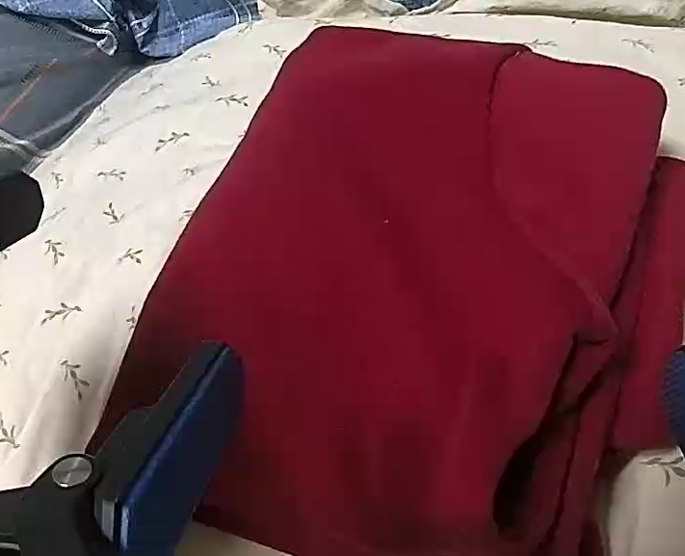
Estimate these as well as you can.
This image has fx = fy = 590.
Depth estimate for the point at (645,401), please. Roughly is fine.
The camera depth at the point at (645,401) is 184mm.
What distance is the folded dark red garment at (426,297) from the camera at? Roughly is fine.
From the viewpoint of this photo, the folded dark red garment at (426,297) is 204mm away.
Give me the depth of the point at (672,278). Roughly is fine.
The point at (672,278) lies at roughly 203mm from the camera.
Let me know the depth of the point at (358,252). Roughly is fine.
The z-distance from the camera to the point at (358,252) is 220mm.
